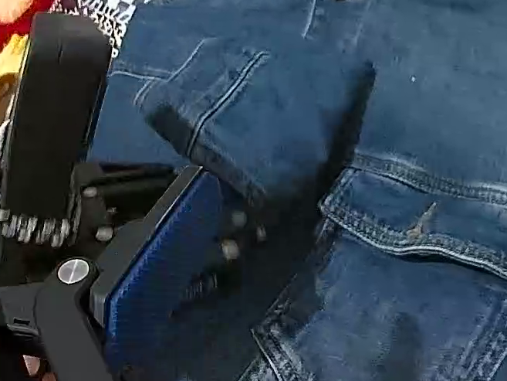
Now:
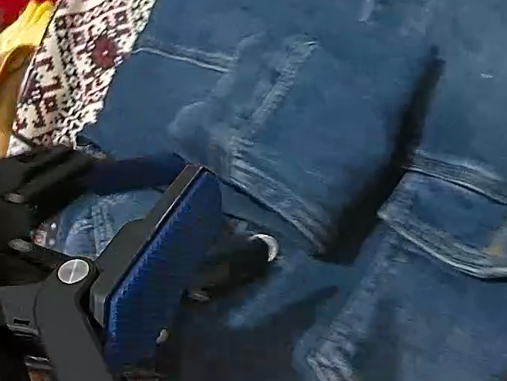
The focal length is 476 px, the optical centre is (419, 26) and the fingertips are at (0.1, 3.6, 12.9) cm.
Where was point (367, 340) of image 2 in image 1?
[301, 314]
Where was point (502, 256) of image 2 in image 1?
[421, 236]
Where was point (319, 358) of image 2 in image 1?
[257, 329]
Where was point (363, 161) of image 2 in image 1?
[304, 161]
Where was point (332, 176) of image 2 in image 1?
[271, 171]
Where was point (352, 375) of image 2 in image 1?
[285, 343]
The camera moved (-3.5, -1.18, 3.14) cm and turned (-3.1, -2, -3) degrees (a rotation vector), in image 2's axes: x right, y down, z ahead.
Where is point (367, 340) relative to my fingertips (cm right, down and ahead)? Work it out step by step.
Same point in image 1: (301, 314)
Lens distortion: too large to triangulate
Depth: about 18.3 cm
Right of the camera: about -2.4 cm
Down from the camera: about 14.4 cm
Offset = (right, down, depth) - fingertips = (-2.4, 14.4, 18.3) - (0.1, 3.6, 12.9) = (-2.5, 10.8, 5.4) cm
Would closing now pinch that exact spot? no
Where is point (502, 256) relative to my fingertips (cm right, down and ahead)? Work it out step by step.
Same point in image 1: (421, 236)
Lens distortion: too large to triangulate
Depth: about 20.8 cm
Right of the camera: about 4.0 cm
Down from the camera: about 11.1 cm
Offset = (right, down, depth) - fingertips = (4.0, 11.1, 20.8) - (0.1, 3.6, 12.9) = (3.9, 7.5, 7.9) cm
Would closing now pinch that exact spot? no
